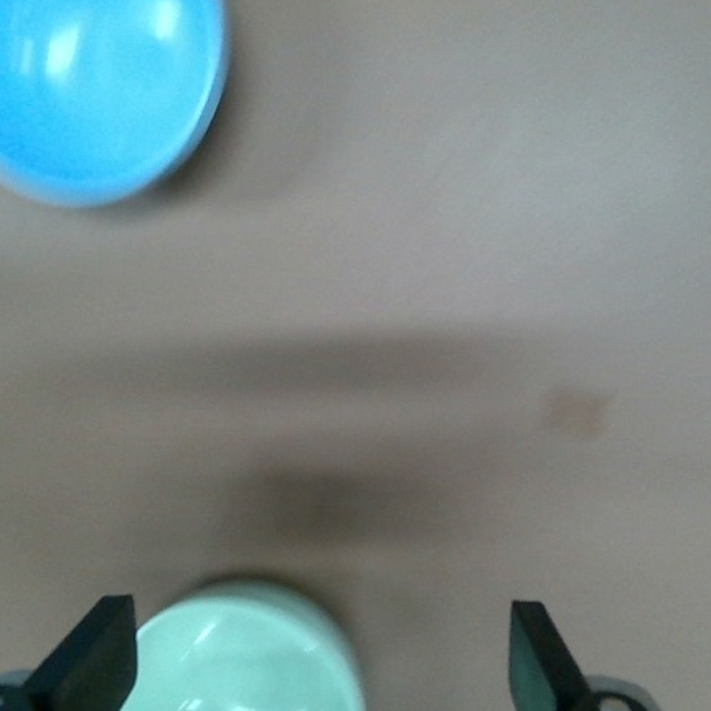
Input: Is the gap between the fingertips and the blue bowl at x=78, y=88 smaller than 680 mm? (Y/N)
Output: Y
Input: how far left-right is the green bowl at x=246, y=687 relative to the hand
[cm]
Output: 5.7 cm left
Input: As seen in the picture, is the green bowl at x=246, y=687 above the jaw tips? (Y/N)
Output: N
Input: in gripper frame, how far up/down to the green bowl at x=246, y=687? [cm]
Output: 13.5 cm down
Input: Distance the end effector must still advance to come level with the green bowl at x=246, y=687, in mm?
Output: 181 mm
